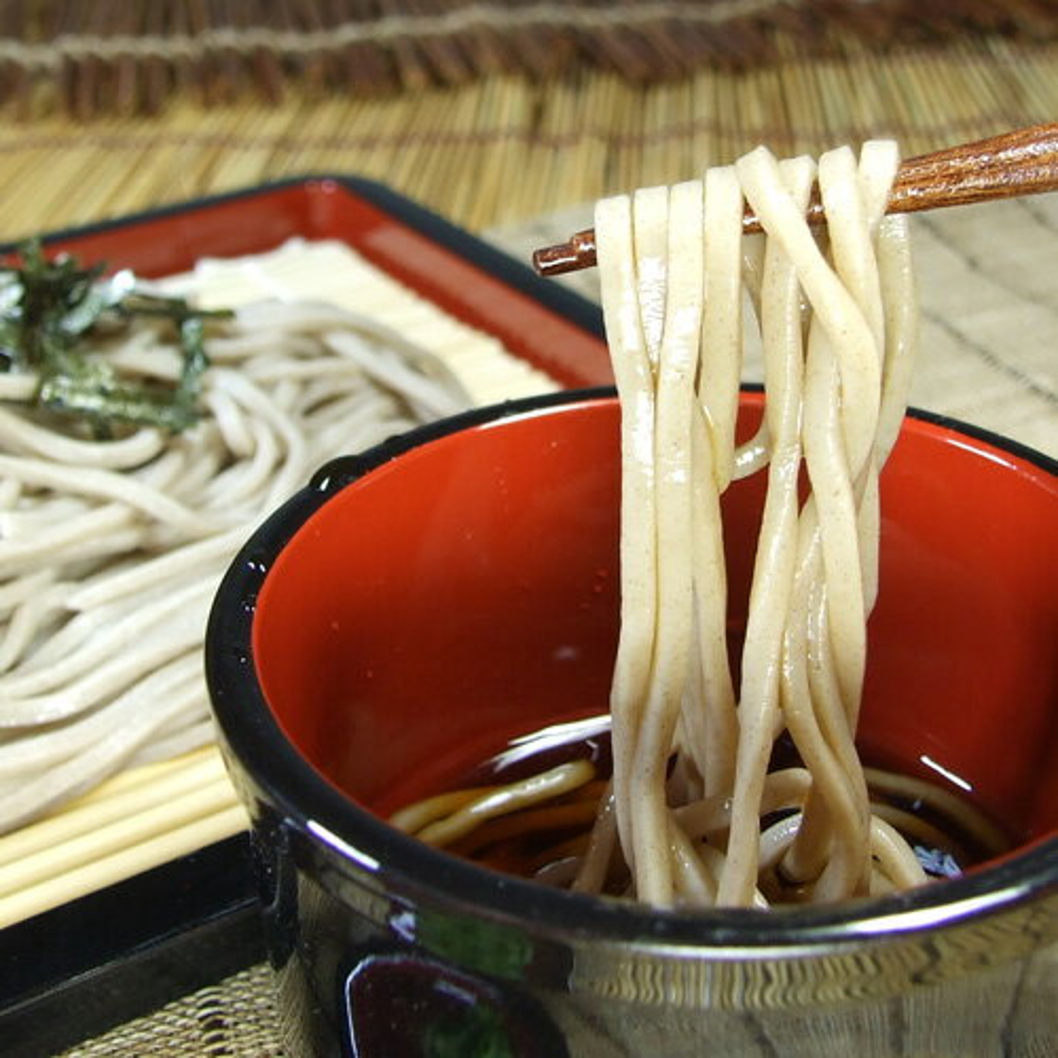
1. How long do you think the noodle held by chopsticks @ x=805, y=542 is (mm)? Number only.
80
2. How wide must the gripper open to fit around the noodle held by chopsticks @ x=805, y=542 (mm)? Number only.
27
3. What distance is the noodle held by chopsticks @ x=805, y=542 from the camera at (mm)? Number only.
247
